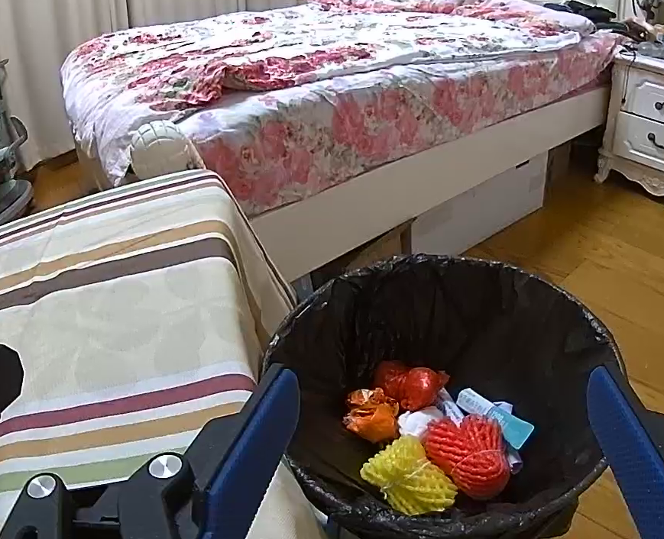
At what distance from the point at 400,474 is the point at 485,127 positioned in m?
1.01

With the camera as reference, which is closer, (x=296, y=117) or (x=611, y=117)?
(x=296, y=117)

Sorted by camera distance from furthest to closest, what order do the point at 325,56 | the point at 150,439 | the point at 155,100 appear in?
1. the point at 325,56
2. the point at 155,100
3. the point at 150,439

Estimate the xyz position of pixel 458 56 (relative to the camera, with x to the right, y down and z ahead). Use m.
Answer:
(0.285, -0.514, 1.018)

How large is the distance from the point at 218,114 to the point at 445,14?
142.3 cm

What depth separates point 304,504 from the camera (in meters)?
0.22

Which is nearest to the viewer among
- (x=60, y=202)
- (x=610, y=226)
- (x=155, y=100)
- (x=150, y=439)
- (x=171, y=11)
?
(x=150, y=439)

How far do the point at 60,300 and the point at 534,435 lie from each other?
384 mm

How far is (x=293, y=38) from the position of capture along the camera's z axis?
1.25 m

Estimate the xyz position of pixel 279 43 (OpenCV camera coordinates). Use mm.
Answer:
(-170, -606, 1183)

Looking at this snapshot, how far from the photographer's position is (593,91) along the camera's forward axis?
55.22 inches

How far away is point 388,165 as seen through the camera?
0.99m

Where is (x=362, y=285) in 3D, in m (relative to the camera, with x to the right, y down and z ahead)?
(0.027, 0.014, 0.422)

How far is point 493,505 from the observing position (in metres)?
0.28

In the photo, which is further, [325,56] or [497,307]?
[325,56]

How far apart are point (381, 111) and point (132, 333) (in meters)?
0.75

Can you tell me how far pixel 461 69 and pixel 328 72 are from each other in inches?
13.66

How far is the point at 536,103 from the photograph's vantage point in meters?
1.21

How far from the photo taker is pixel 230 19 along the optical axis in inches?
80.83

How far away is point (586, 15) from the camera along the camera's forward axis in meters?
1.43

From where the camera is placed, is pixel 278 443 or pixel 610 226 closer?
pixel 278 443

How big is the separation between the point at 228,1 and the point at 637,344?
118.26 inches

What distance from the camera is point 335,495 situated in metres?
0.25
